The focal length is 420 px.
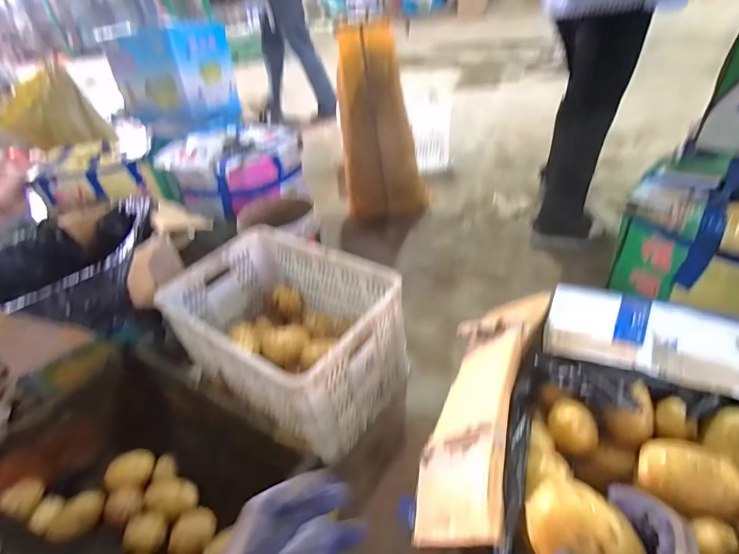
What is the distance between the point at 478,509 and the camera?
0.505 meters

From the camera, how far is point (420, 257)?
1434 millimetres

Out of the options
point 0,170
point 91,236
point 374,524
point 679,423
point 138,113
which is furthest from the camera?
point 138,113

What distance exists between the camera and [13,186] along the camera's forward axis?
152.0cm

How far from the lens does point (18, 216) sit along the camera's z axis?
1.505 meters

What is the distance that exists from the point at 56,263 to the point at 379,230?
101.3 centimetres

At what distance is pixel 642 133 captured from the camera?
192.2cm

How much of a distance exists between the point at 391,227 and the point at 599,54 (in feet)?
2.659

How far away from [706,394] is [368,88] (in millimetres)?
1199

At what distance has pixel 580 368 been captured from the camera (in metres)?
0.635

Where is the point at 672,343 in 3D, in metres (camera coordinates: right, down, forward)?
(0.456, 0.100, 0.637)

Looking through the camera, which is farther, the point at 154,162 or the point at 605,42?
the point at 154,162

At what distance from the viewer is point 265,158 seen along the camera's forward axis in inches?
56.06

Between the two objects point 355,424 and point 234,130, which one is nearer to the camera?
point 355,424

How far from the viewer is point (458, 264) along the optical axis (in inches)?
54.88

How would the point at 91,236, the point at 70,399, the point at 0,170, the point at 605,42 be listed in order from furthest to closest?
the point at 0,170 > the point at 91,236 > the point at 605,42 > the point at 70,399

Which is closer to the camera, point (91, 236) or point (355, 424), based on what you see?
point (355, 424)

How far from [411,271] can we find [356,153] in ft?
1.547

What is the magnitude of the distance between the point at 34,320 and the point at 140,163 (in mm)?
829

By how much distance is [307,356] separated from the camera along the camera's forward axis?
1.010m

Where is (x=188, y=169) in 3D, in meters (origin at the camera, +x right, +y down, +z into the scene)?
(-0.595, -0.352, 1.394)

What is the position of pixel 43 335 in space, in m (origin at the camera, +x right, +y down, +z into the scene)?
(-0.721, 0.128, 0.935)

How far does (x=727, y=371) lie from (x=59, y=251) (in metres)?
1.529
